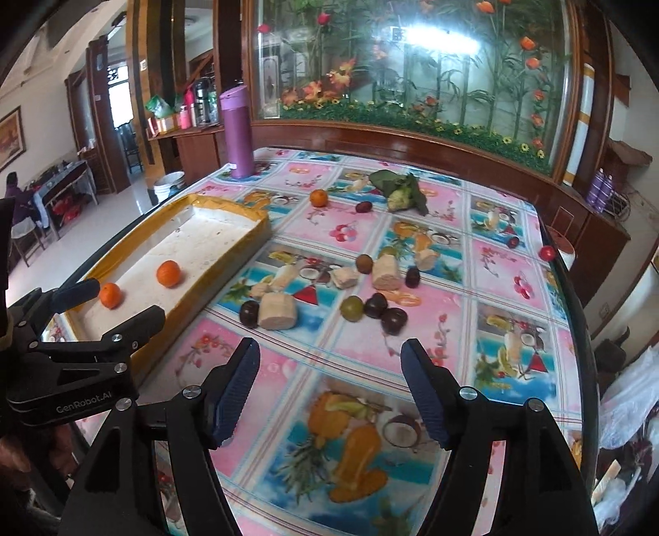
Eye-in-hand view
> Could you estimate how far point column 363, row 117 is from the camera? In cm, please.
114
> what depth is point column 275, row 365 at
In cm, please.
22
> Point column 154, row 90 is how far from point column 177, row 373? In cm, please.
228
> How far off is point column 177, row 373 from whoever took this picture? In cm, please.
20
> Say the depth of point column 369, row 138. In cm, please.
116
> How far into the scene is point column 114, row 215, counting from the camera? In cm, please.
211
